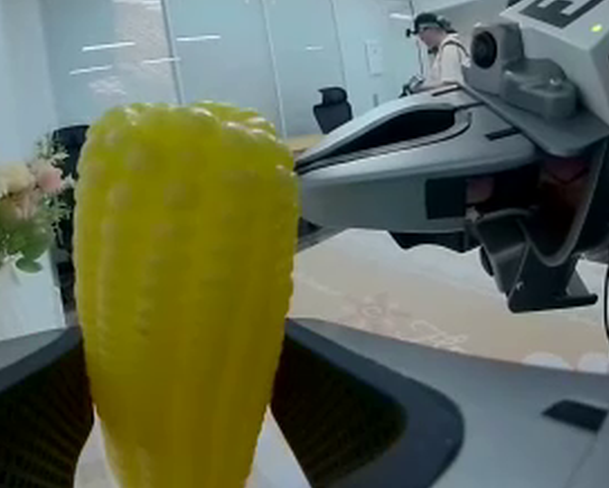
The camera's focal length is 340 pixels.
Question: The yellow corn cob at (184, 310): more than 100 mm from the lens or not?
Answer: no

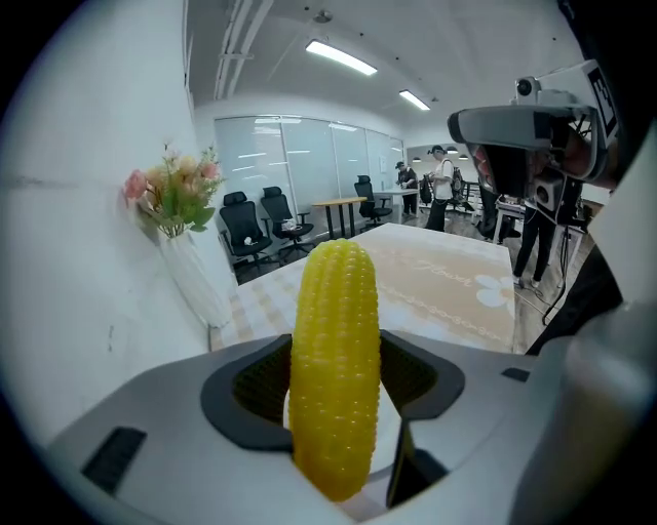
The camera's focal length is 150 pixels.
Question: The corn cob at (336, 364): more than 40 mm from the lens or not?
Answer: yes

